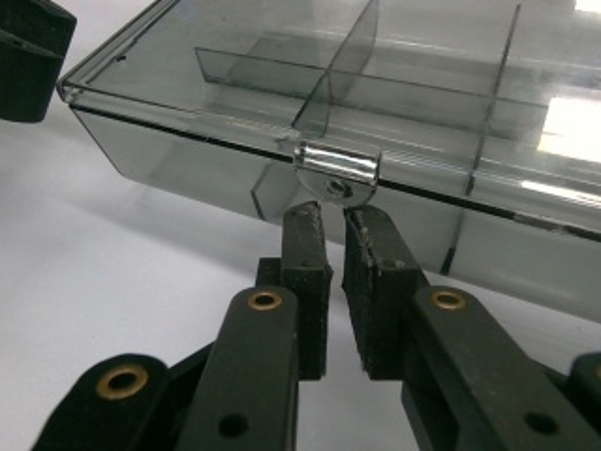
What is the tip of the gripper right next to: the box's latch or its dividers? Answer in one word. Latch
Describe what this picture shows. A black two-fingered gripper reaches toward the front of a clear grey plastic container on a white surface.
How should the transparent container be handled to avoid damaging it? Gently, without squeezing or dropping it.
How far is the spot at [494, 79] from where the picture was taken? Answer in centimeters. roughly 17.1 cm
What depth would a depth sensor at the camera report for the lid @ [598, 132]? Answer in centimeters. roughly 14.7 cm
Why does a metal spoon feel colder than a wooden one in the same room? Metal conducts heat away from your hand faster than wood does.
